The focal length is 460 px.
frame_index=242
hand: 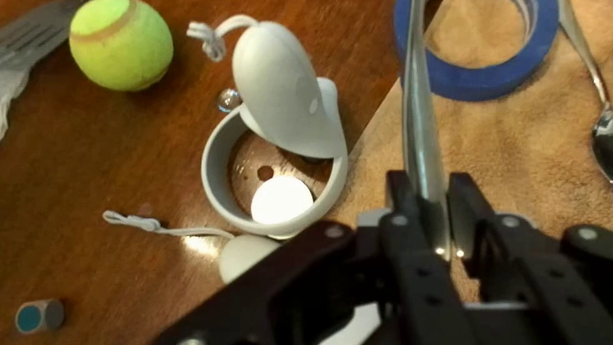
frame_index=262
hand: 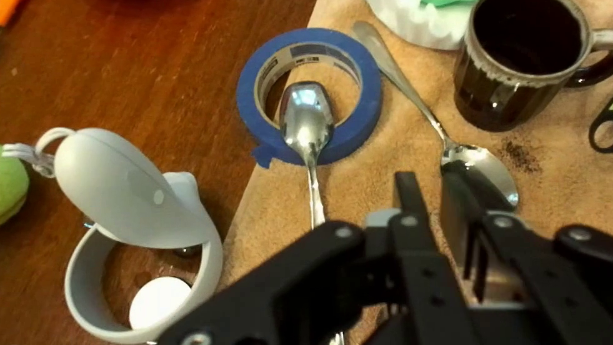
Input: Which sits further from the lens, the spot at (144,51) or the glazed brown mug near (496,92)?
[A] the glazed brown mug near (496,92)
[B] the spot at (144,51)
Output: [B]
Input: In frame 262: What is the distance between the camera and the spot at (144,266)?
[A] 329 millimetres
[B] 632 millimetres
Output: [A]
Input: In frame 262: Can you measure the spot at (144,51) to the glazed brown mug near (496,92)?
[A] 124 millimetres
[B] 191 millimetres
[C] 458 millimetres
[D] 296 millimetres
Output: [D]
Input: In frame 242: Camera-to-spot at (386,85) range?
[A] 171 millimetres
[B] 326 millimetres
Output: [B]
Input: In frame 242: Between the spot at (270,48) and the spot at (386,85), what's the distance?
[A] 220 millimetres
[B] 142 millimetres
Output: [B]
